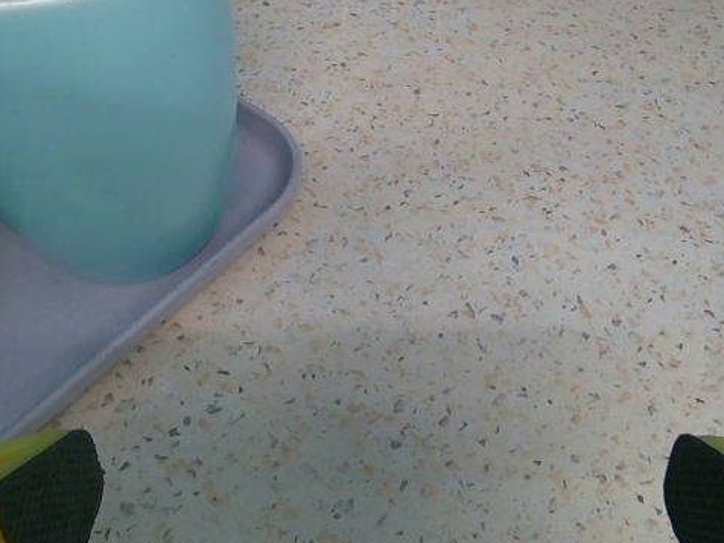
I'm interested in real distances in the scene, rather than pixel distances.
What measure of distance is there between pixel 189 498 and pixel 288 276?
2.96 inches

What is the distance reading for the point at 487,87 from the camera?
0.882 feet

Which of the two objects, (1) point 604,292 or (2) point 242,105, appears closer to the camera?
(1) point 604,292

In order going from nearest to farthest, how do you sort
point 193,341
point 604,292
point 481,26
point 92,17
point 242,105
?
point 92,17, point 193,341, point 604,292, point 242,105, point 481,26

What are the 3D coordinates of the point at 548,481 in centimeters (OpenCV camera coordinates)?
(5.3, 5.9, 16.7)

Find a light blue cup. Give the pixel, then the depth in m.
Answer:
(70,67), 0.117 m

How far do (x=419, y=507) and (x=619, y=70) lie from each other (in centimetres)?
23.3

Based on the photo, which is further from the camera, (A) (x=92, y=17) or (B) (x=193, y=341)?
(B) (x=193, y=341)

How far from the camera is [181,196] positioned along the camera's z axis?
0.550ft

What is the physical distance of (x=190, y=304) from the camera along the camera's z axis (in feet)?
0.63

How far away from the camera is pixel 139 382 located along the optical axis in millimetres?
176

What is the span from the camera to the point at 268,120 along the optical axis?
22.5 cm

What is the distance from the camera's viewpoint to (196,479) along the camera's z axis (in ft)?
0.53

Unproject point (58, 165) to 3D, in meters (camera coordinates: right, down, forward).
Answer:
(-0.072, -0.025, 0.139)

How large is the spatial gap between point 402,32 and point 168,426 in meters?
0.22

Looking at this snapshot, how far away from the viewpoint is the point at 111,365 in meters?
0.17

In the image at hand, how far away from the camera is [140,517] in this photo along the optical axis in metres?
0.15

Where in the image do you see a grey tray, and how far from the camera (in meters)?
(215, 265), 0.186 meters

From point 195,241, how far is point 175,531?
3.33 inches
